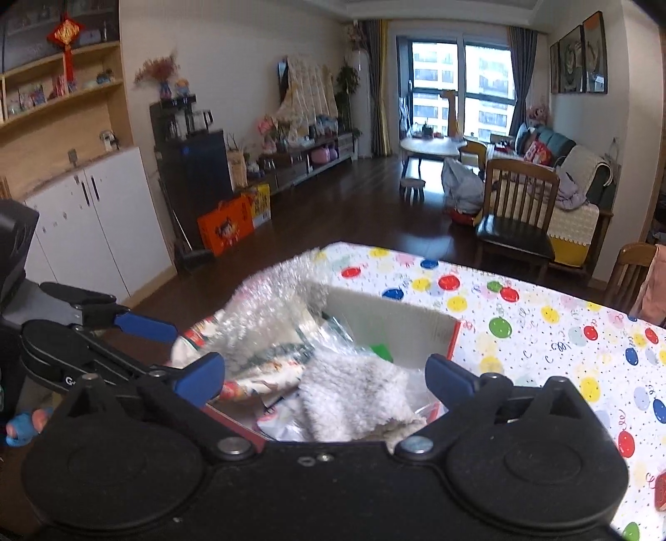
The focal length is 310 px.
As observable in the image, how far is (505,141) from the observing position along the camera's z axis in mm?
3439

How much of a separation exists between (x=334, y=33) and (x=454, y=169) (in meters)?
3.022

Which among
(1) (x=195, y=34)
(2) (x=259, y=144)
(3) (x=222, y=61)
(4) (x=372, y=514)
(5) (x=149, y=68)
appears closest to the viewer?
(4) (x=372, y=514)

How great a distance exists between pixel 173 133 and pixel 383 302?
224.2 cm

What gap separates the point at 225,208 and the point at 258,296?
2073 mm

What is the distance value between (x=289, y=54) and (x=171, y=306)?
299.8cm

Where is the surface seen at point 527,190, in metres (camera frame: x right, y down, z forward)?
(1.144, -0.539, 1.442)

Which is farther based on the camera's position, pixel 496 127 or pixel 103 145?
pixel 496 127

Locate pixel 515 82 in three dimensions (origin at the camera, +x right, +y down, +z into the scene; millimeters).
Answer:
(2639, -2843, 3053)

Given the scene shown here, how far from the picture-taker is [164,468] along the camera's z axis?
0.044m

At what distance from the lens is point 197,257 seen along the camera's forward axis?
2.072 meters

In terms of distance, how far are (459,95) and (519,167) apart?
332.1cm

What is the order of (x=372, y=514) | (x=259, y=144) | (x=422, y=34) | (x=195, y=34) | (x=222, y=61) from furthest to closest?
(x=422, y=34) > (x=259, y=144) > (x=222, y=61) > (x=195, y=34) > (x=372, y=514)

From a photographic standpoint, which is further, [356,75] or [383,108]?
[383,108]

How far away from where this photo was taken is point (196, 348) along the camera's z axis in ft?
0.968

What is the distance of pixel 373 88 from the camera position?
3.898 meters

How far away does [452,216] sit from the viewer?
2.372m

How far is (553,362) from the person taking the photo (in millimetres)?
377

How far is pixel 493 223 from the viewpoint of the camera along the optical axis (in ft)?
4.847

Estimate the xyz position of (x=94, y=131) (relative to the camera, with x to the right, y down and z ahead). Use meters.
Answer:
(-1.522, -1.009, 1.422)

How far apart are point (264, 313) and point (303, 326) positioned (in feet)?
0.181

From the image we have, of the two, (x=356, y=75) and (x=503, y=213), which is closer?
(x=503, y=213)

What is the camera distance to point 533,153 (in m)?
2.459
